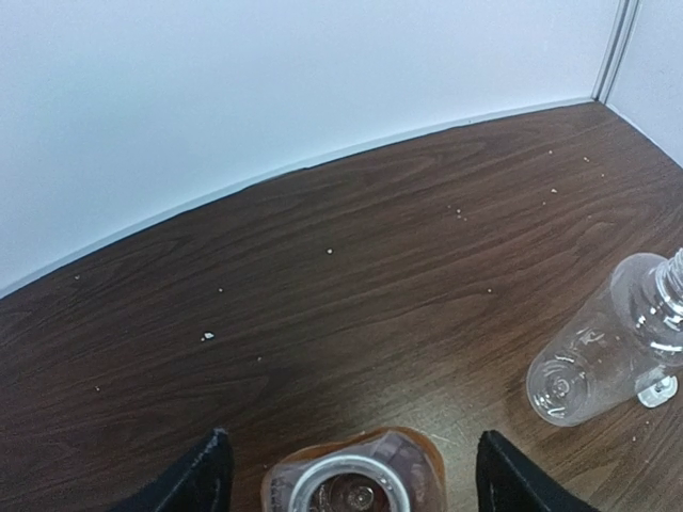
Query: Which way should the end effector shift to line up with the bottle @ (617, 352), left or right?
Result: right
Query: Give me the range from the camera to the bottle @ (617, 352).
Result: 14.7 cm
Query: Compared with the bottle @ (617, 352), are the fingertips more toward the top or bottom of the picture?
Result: bottom
